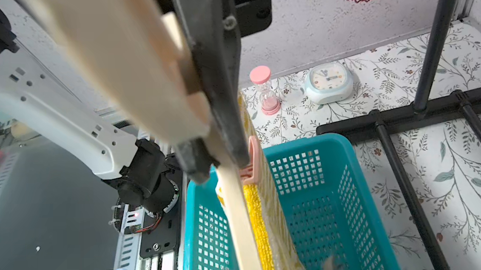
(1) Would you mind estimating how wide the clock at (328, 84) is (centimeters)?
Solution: Maybe 10.8 centimeters.
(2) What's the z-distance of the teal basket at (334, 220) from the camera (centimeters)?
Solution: About 47.7 centimeters.
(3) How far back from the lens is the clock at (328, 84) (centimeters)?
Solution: Its depth is about 63.3 centimeters.
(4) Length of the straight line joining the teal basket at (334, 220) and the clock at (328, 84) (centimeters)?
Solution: About 28.3 centimeters apart.
